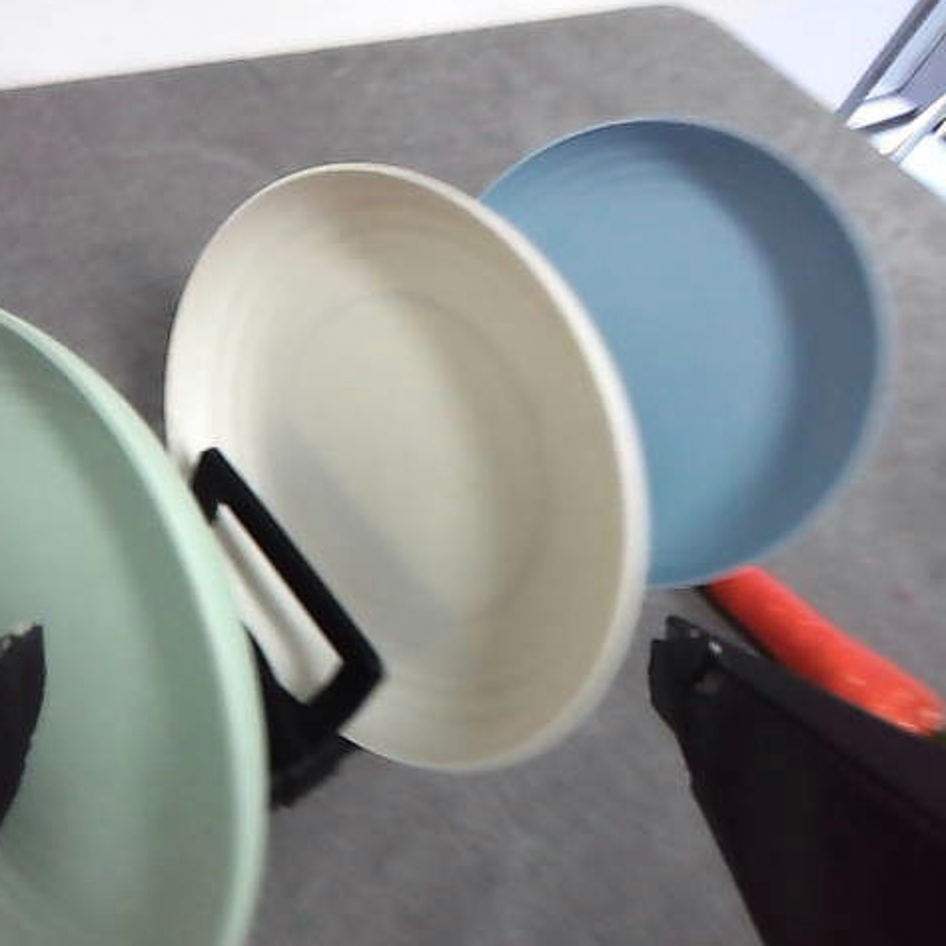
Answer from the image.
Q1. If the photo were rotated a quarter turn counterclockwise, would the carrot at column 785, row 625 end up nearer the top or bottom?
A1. Top.

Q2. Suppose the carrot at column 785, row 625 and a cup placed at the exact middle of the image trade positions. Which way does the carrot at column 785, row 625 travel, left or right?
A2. Left.

